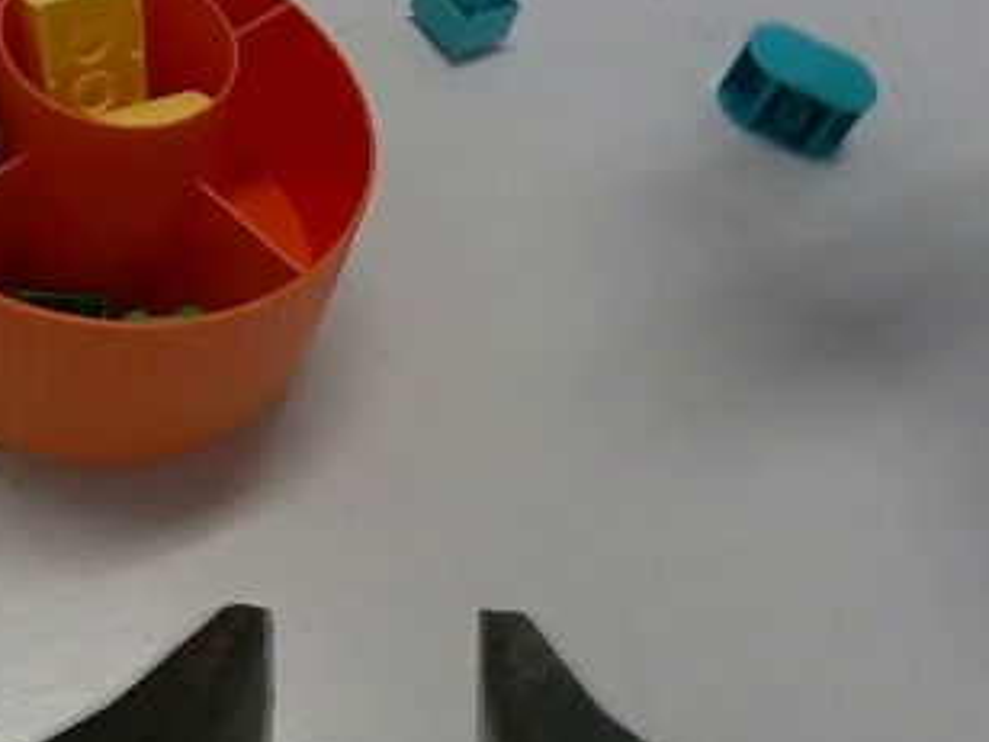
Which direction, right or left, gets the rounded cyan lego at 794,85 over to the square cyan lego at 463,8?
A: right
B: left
B
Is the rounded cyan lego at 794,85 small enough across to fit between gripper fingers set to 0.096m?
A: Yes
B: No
A
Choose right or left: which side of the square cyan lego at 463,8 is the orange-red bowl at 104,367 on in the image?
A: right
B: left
B
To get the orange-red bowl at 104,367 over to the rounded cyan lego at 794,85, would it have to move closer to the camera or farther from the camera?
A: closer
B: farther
B
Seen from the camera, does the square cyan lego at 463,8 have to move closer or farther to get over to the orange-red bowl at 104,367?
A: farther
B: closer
B
